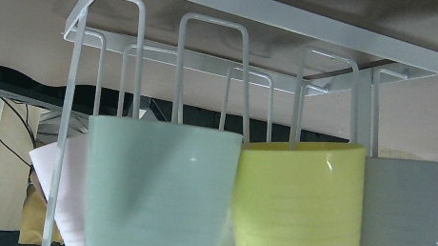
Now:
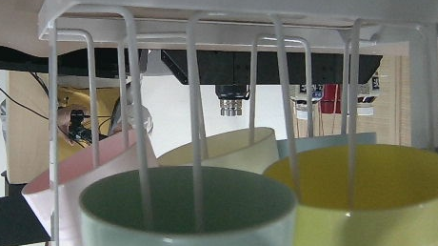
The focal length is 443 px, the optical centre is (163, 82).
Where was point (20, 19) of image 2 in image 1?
[48, 27]
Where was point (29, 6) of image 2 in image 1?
[62, 8]
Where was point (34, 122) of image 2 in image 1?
[15, 169]
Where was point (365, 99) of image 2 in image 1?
hidden
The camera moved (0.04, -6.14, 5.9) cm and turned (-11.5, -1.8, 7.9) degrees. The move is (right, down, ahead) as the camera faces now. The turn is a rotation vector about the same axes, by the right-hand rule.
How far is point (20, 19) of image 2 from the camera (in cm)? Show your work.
Same point in image 1: (48, 27)
Lens distortion: small
Corrected for the turn = (48, 27) rotated by (11.5, 1.8, -7.9) degrees = (45, -49)
Shift in y = -49 - 19 = -68 px
Pixels from centre = -49 - 82 = -131 px
Depth = (focal length * move down - pixels from centre * move ahead) / shift = (443 * (-6.14) - (-131) * 5.9) / (-68) = (-2720.02 - (-772.9)) / (-68) = -1947.12 / (-68) = 28.6 cm
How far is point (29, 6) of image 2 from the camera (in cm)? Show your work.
Same point in image 1: (62, 8)
Lens distortion: small
Corrected for the turn = (62, 8) rotated by (11.5, 1.8, -7.9) degrees = (56, -72)
Shift in y = -72 - 6 = -78 px
Pixels from centre = -72 - 82 = -154 px
Depth = (focal length * move down - pixels from centre * move ahead) / shift = (443 * (-6.14) - (-154) * 5.9) / (-78) = (-2720.02 - (-908.6)) / (-78) = -1811.42 / (-78) = 23.2 cm
